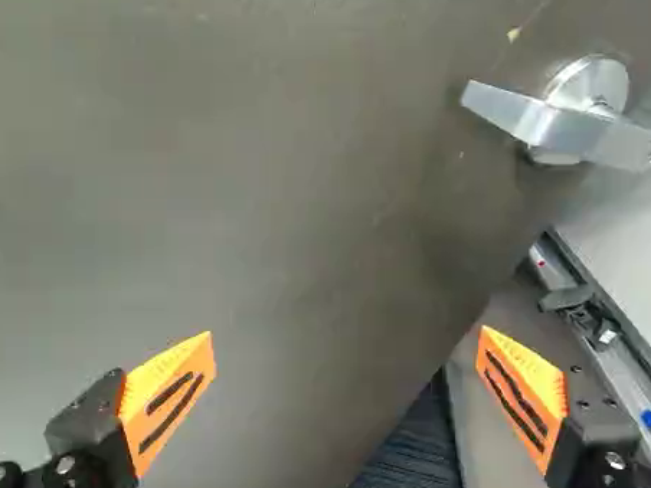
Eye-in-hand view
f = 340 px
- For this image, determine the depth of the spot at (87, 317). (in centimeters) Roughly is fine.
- Approximately 26 cm
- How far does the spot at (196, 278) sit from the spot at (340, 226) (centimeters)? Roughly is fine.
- Approximately 12 cm
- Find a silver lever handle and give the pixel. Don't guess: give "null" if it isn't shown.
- (566, 125)
